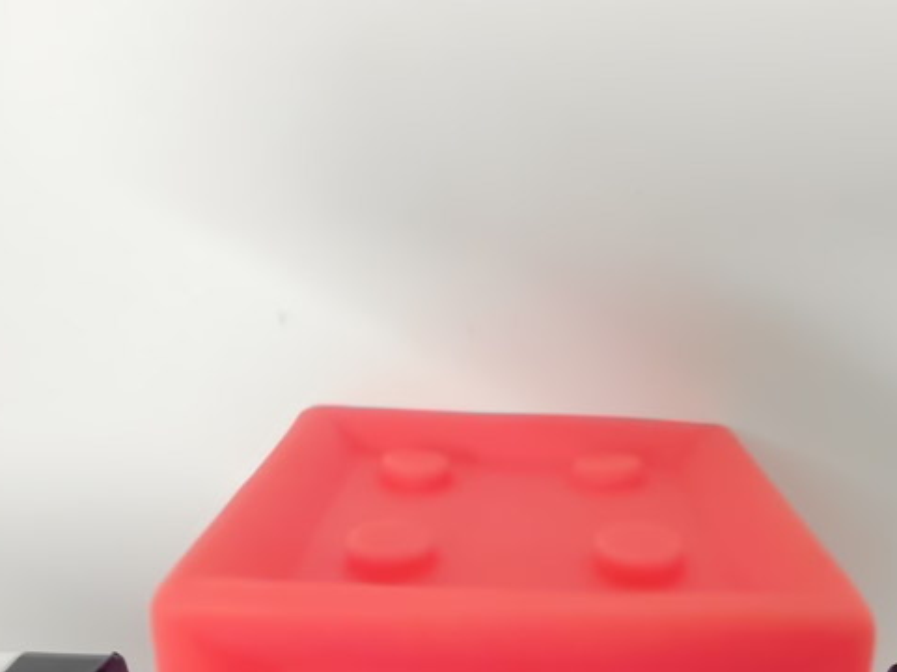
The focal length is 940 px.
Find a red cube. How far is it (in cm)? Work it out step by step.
Pixel: (470, 646)
Edge pixels: (157, 644), (869, 644)
Apparent size = 869 - 157 = 712 px
Physical size ≈ 5.3 cm
Depth = focal length × physical size / apparent size = 940 × 5.3 / 712 = 7.0 cm
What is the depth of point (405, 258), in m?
0.11
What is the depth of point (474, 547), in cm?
8.3
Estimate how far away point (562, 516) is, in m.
0.09
